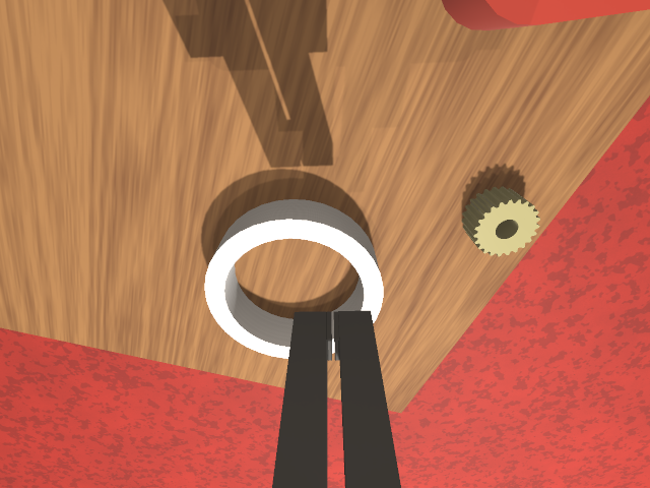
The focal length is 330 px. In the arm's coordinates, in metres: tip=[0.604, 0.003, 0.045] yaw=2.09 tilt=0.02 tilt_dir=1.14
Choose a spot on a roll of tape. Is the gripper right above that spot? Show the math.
Roll of tape: at (277, 226)
Where the gripper would land: (329, 237)
Error right in the picture ≈ -0.025 m
Error up in the picture ≈ 0.021 m
Picture right, in the arm's axes = (cos(yaw), sin(yaw)) = (cos(2.09), sin(2.09)) = (-0.496, 0.868)
Picture up, in the arm's axes = (-sin(yaw), cos(yaw)) = (-0.868, -0.496)
Move = error right * picture right + error up * picture up = -0.025 * (-0.496, 0.868) + 0.021 * (-0.868, -0.496) = (-0.006, -0.032) m
Goal = tip + move = (0.604, 0.003) + (-0.006, -0.032) = (0.598, -0.029) m
Length of the move = sqrt((-0.006)^2 + (-0.032)^2) = 0.033 m
Lined up (within 0.02 m)? 0.033 >= 0.02, so no
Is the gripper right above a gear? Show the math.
Gear: at (496, 211)
Where the gripper would land: (329, 237)
Error right in the picture ≈ 0.082 m
Error up in the picture ≈ 0.022 m
Picture right, in the arm's axes = (cos(yaw), sin(yaw)) = (cos(2.09), sin(2.09)) = (-0.496, 0.868)
Picture up, in the arm's axes = (-sin(yaw), cos(yaw)) = (-0.868, -0.496)
Move = error right * picture right + error up * picture up = 0.082 * (-0.496, 0.868) + 0.022 * (-0.868, -0.496) = (-0.060, 0.060) m
Goal = tip + move = (0.604, 0.003) + (-0.060, 0.060) = (0.544, 0.063) m
Length of the move = sqrt((-0.060)^2 + 0.060^2) = 0.085 m
Lined up (within 0.02 m)? 0.085 >= 0.02, so no
